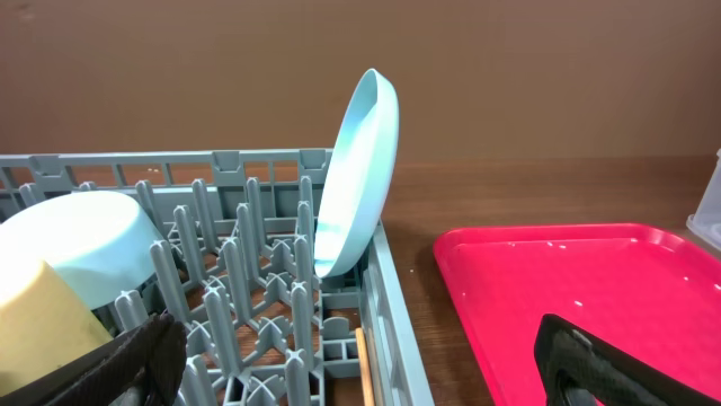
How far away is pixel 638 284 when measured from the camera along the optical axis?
14.50 inches

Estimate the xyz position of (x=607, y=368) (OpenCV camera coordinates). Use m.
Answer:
(0.046, 0.031, 0.068)

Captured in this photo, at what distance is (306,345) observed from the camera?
0.794 feet

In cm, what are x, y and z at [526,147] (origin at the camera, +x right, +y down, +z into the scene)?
(29.2, -10.2, 64.9)

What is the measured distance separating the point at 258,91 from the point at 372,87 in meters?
0.29

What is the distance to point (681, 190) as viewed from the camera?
1.843 feet

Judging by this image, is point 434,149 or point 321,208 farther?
point 434,149

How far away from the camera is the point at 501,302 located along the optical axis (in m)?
0.34

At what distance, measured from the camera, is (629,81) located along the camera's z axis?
0.60 m

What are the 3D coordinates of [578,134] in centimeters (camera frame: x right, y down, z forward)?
(38.3, -12.4, 64.5)

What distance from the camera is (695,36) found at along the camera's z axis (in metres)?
0.58

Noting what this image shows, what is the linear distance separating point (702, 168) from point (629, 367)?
2.593 ft

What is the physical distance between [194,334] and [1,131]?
543mm

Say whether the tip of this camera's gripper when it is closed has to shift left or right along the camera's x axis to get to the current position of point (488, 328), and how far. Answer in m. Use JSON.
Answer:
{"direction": "right", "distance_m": 0.111}

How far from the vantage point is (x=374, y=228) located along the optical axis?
0.875 ft

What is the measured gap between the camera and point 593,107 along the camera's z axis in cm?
62.2

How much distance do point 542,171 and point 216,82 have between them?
537 millimetres

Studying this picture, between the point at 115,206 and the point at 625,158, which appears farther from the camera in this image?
the point at 625,158

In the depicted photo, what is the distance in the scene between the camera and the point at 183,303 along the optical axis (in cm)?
28.7

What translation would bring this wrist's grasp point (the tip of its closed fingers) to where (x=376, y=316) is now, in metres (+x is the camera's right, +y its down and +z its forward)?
(0.010, 0.040, 0.147)

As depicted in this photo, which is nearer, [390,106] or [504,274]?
[390,106]

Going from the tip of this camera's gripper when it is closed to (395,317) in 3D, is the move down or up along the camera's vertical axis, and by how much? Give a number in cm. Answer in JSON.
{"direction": "down", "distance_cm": 2.5}

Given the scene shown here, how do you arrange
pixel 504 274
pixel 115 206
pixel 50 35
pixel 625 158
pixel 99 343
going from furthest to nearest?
pixel 625 158, pixel 50 35, pixel 504 274, pixel 115 206, pixel 99 343

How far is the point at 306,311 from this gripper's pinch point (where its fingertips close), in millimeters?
139

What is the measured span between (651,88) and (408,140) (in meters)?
0.42

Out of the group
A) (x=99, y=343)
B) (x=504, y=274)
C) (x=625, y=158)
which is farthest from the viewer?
(x=625, y=158)

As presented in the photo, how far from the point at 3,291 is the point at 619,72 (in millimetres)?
776
